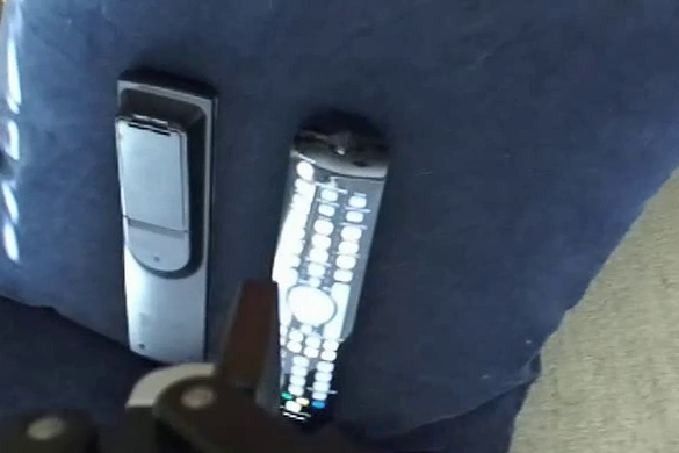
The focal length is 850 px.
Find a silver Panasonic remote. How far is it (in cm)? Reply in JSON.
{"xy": [339, 151], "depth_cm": 41.0}
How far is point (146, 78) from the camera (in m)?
0.424
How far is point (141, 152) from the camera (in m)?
0.427
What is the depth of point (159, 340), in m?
0.519
